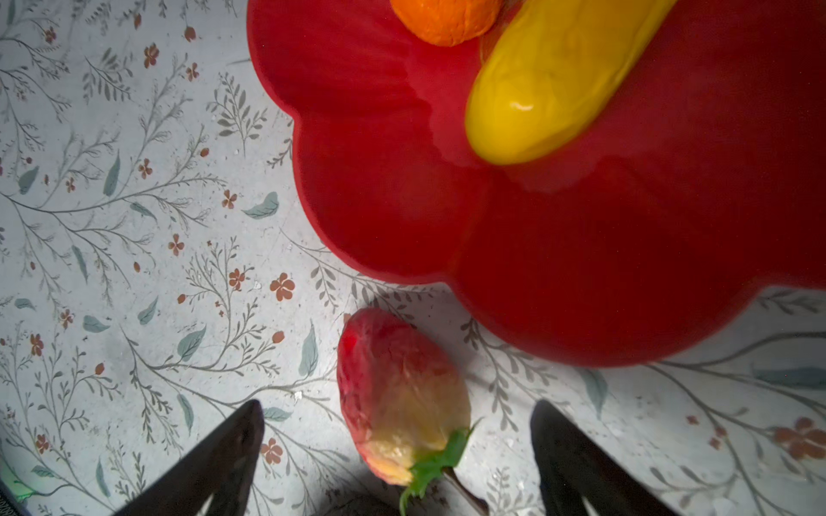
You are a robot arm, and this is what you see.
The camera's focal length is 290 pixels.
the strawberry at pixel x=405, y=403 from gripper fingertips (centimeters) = 1.1
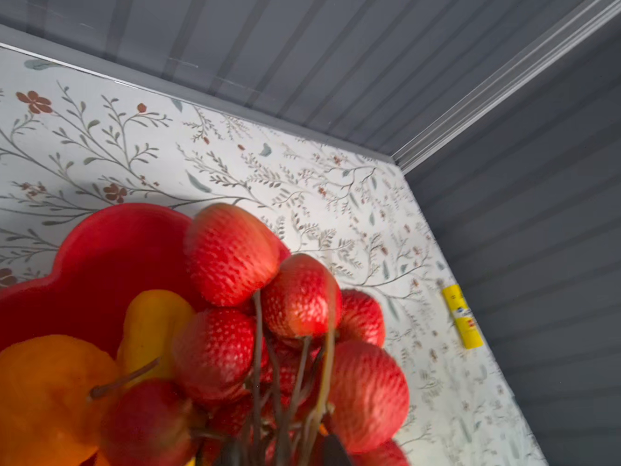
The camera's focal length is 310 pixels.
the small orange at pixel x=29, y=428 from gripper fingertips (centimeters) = 9.4
